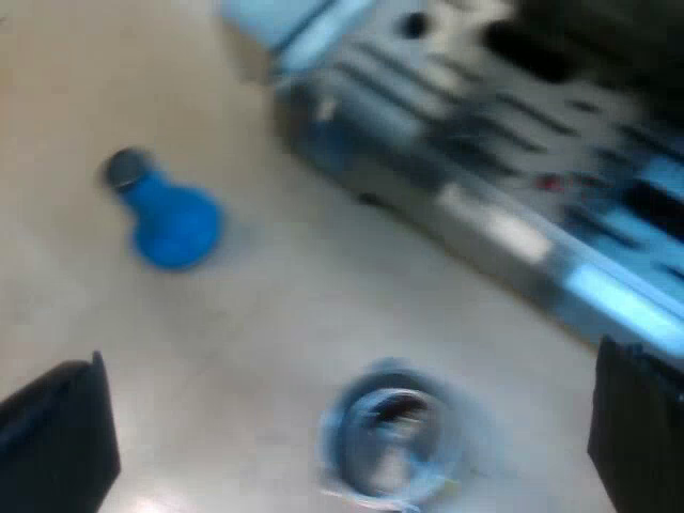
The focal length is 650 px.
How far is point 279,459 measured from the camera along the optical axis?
1.046 feet

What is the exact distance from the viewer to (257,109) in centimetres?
40.6

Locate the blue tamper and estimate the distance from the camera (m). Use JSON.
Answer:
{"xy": [166, 219], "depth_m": 0.345}

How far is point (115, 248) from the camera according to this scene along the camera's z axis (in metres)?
0.381

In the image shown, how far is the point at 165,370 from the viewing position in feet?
1.136

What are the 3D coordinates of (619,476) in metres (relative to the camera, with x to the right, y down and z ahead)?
(0.040, 0.031, 0.099)

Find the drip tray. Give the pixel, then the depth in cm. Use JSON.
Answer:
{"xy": [481, 128], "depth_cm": 31.0}

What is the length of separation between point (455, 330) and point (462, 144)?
93 mm

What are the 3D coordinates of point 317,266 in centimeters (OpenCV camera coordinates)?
(-1.8, -0.1, 35.6)

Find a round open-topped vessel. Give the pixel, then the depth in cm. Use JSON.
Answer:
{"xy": [390, 444], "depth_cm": 29.8}

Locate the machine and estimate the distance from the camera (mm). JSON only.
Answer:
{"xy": [502, 230], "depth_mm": 294}

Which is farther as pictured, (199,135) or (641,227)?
(199,135)

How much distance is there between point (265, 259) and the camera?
36.3cm

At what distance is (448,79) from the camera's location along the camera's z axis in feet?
1.061

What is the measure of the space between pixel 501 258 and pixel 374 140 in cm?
8.4

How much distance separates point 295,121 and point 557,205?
14.7 centimetres

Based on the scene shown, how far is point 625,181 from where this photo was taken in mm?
288

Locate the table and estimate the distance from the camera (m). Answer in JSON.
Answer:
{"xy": [267, 321], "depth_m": 0.348}

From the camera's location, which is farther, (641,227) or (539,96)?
(539,96)

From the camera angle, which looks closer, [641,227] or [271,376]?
[641,227]

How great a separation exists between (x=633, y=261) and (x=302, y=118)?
0.178 metres

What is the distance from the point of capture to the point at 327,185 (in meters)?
0.376
